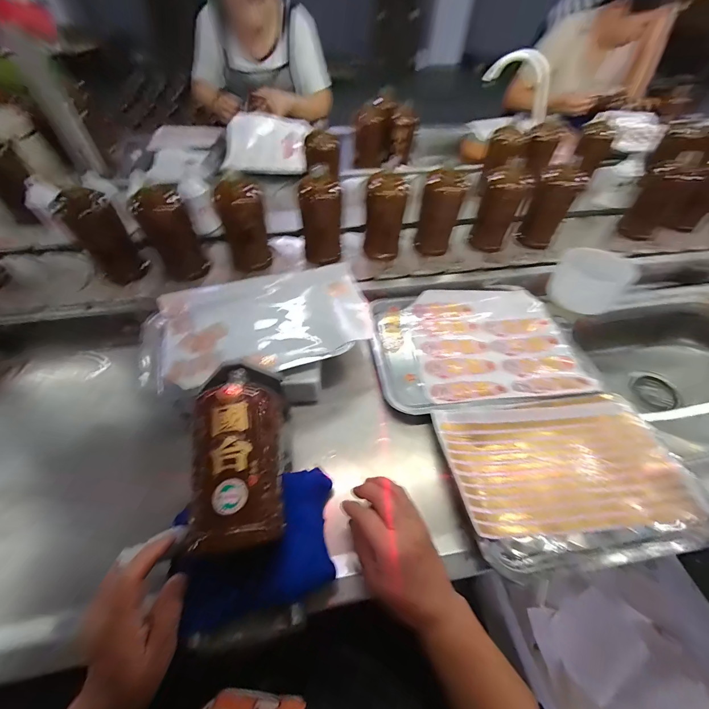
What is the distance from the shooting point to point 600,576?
0.748 metres

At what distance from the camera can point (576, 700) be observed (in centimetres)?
64.2

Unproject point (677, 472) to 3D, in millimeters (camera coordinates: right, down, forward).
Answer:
(406, 148, 403)

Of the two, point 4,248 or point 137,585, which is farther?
point 4,248

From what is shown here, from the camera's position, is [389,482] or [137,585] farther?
[389,482]

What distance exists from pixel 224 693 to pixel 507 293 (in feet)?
2.279

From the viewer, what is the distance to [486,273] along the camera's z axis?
2.197 ft

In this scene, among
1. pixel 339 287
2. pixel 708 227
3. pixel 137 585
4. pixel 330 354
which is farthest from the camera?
pixel 708 227

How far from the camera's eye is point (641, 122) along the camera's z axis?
1.132 m

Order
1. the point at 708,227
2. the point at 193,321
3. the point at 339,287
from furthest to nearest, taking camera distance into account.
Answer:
the point at 708,227, the point at 339,287, the point at 193,321

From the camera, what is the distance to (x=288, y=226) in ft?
2.924

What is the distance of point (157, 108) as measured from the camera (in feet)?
4.550

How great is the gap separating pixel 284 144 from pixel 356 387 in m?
0.848

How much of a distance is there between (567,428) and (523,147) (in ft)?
2.202

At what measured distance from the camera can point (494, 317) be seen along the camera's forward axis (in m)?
0.601

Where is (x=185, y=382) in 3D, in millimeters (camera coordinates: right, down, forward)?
(-238, 40, 452)

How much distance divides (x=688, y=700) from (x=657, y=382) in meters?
0.648

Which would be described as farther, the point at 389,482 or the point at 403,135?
the point at 403,135

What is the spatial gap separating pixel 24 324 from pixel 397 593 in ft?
2.240

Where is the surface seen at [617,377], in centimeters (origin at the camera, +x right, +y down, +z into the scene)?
(54.7, 4.8, 66.8)

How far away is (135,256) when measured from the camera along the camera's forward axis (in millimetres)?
638

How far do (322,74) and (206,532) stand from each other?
1396mm

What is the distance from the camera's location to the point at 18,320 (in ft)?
1.752
